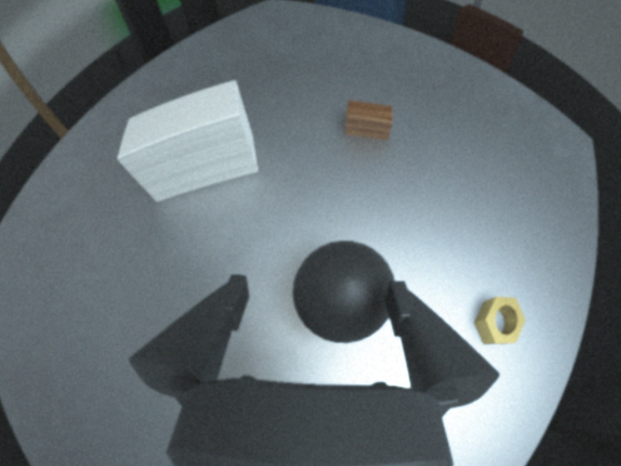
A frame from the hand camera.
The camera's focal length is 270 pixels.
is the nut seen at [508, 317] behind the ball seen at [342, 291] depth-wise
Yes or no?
yes

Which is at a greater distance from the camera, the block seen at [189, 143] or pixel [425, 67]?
pixel [425, 67]

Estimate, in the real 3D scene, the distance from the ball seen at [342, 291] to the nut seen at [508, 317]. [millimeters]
164 millimeters

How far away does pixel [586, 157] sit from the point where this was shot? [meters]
0.260 meters

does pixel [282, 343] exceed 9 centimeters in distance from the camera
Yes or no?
yes

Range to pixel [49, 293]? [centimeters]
21.3 centimeters

